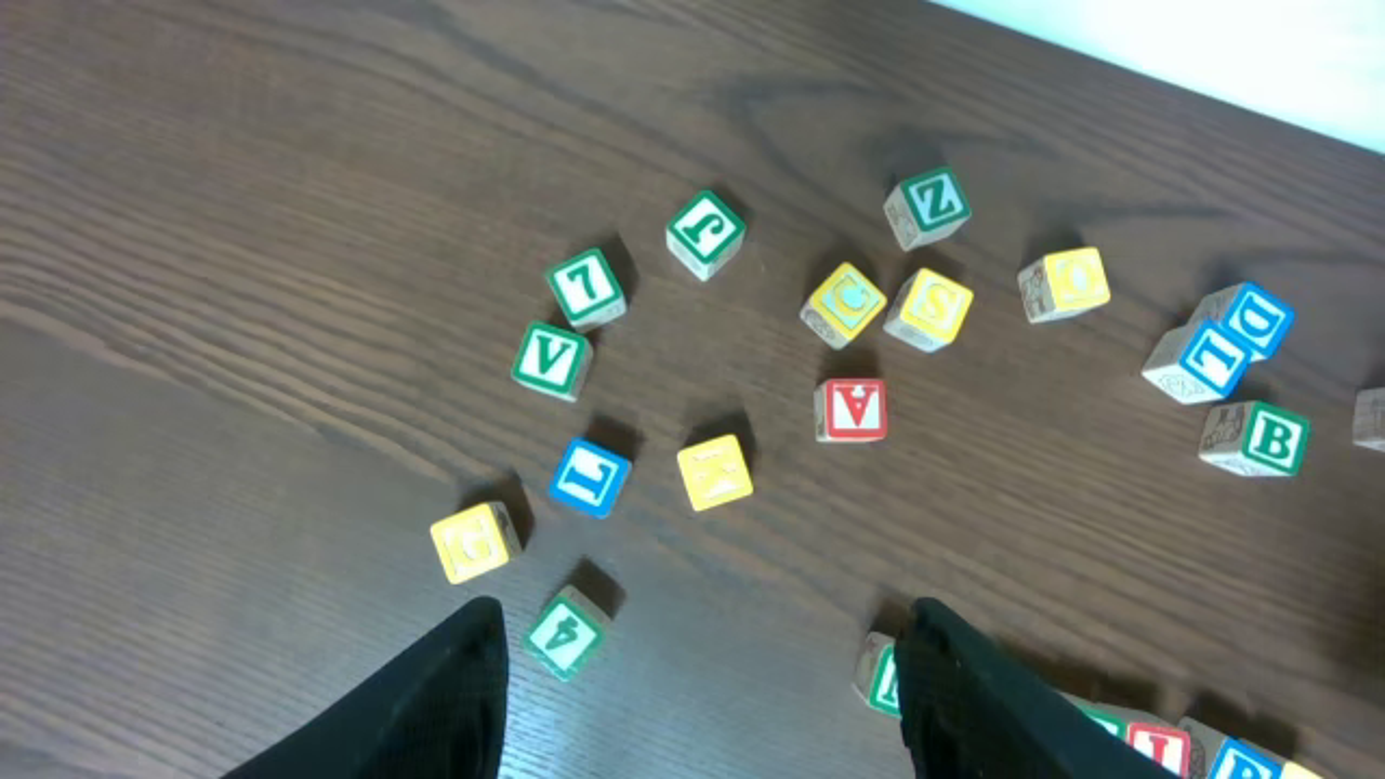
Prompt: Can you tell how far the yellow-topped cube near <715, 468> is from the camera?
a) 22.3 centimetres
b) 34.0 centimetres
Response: b

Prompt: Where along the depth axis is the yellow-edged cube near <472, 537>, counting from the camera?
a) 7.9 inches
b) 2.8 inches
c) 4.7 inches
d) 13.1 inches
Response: d

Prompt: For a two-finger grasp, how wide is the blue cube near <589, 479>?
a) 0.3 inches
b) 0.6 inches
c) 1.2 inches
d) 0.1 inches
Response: c

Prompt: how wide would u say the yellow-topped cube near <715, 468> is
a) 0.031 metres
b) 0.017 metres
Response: a

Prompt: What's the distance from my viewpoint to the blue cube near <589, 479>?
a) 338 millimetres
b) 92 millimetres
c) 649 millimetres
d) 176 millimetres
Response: a

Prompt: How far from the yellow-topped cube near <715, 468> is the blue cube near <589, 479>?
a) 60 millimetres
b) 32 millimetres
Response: a

